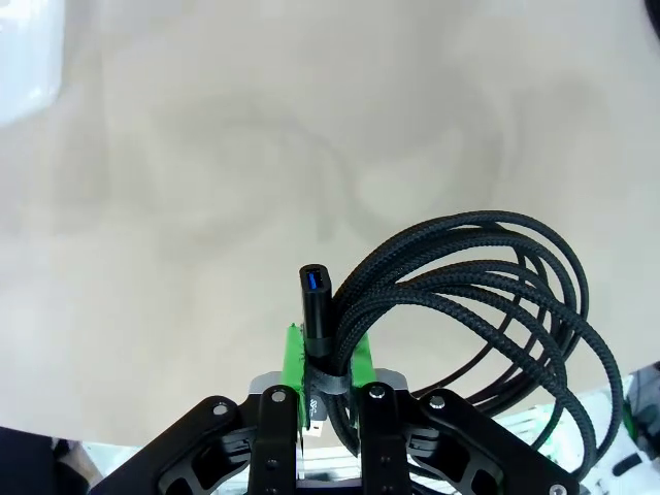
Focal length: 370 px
Q: Please report the distance between the lens and the plug at pixel [317, 299].
(a) 13.0 cm (b) 6.2 cm
A: a
Q: Camera-wise, the surface at [128, 40] or the surface at [581, 443], which is closer?
(a) the surface at [581, 443] (b) the surface at [128, 40]
A: b
Q: Given 20 cm, is the surface at [189, 442] nearer the camera than that?
(a) Yes (b) No
A: a
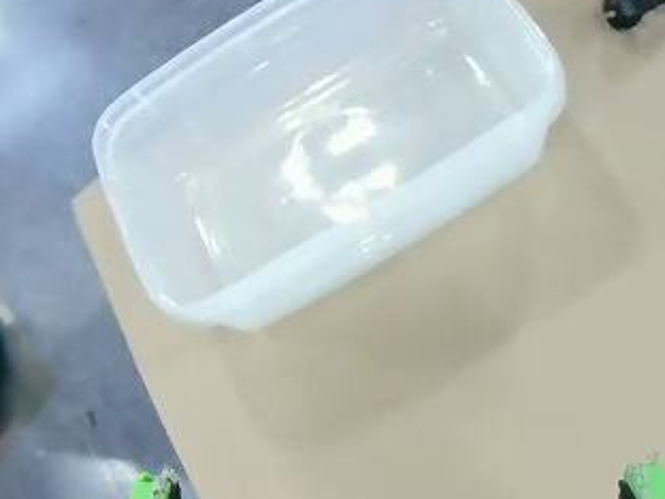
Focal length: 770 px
Q: Please report the distance between the lens and the surface at [589, 26].
(a) 63.6 cm (b) 135.4 cm (c) 288.1 cm
A: a
Q: Camera-wise, the surface at [233, 169] or the surface at [45, 348], which is closer?
(a) the surface at [45, 348] (b) the surface at [233, 169]
A: b
Q: Given 74 cm, is the surface at [536, 297] nearer the camera than that?
(a) Yes (b) No
A: a
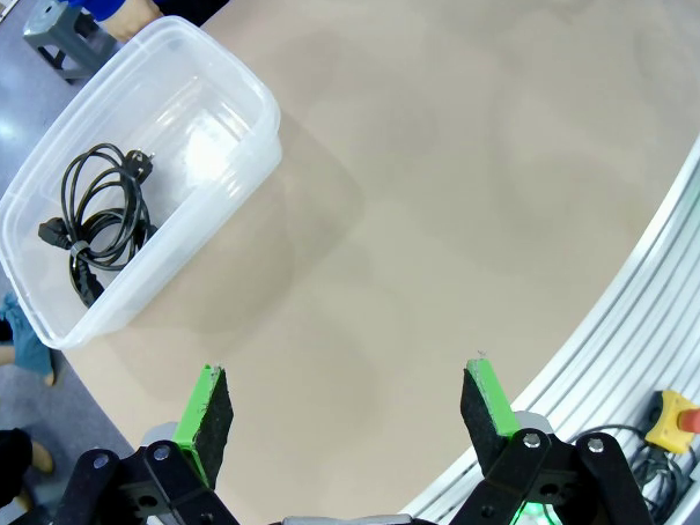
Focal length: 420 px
Q: Please report the distance between the lens and the surface at [392, 455].
(a) 158.1 cm (b) 79.9 cm (c) 20.4 cm (d) 40.4 cm
A: d
Q: Camera-wise, the bin at pixel [262, 108] or the surface at [656, 131], which is closer?
(a) the surface at [656, 131] (b) the bin at pixel [262, 108]
A: b
Q: Given 61 cm, is the surface at [322, 252] nearer the camera than that?
(a) Yes (b) No
A: a
